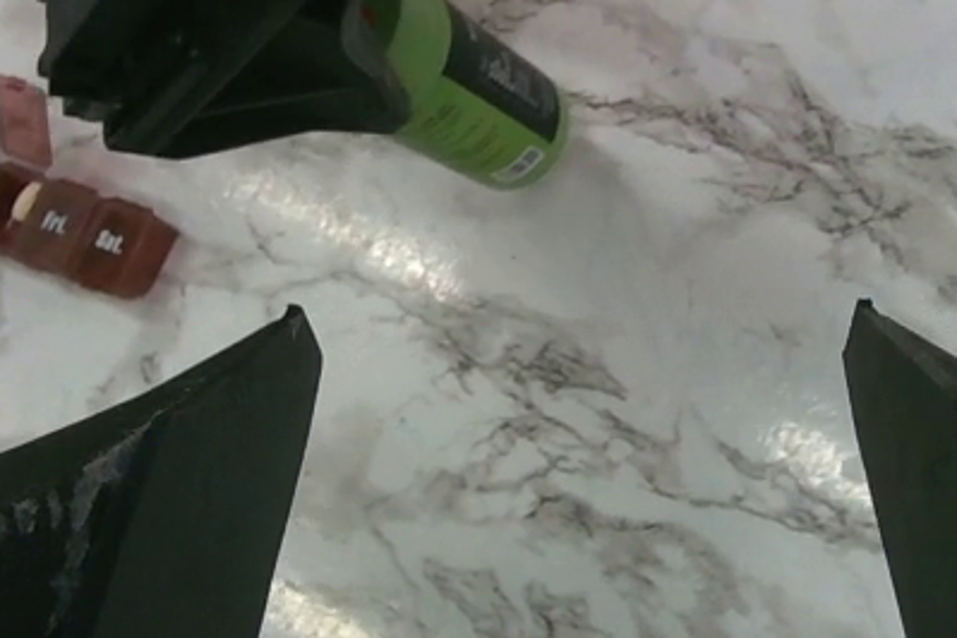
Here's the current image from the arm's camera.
Operator: How big is the gap between the gripper tips and the green bottle? Roughly is fine. Tell me briefly.
Robot: 173 mm, roughly.
